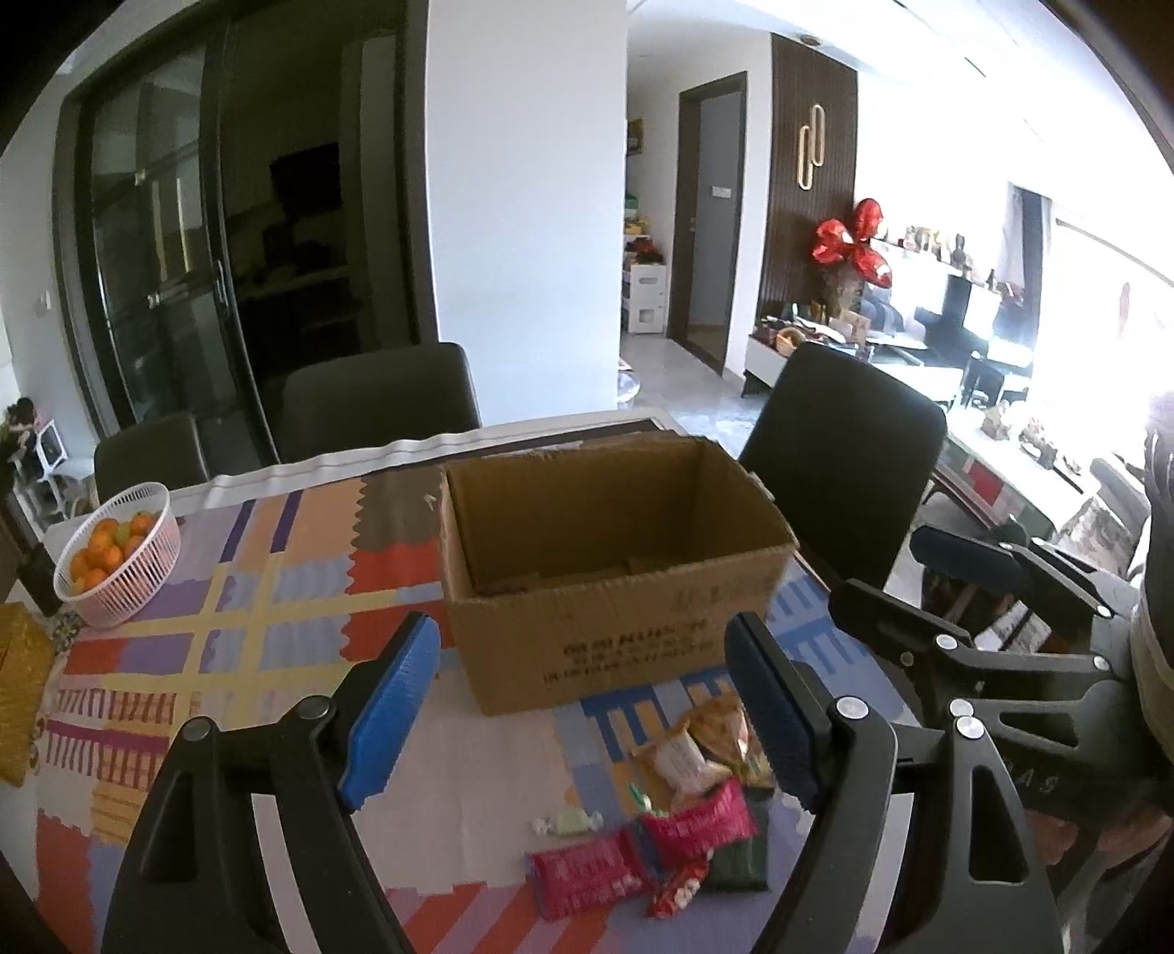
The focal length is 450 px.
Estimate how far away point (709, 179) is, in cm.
270.6
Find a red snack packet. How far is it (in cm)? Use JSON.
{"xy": [687, 836], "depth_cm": 21.8}
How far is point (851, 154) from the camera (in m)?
1.72
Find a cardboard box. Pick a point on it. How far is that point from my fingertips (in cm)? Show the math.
Where the fingertips would meet: pixel (580, 616), depth ≈ 13.1 cm
Cardboard box: pixel (601, 568), depth ≈ 45.2 cm
Forward = object depth - fingertip depth = 45.2 - 13.1 = 32.1 cm
Right of the fingertips ≈ 2.0 cm
Down from the fingertips ≈ 3.5 cm
Distance = √(forward² + right² + down²) = √(32.1² + 2.0² + 3.5²) = 32.4 cm
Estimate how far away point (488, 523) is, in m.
0.39
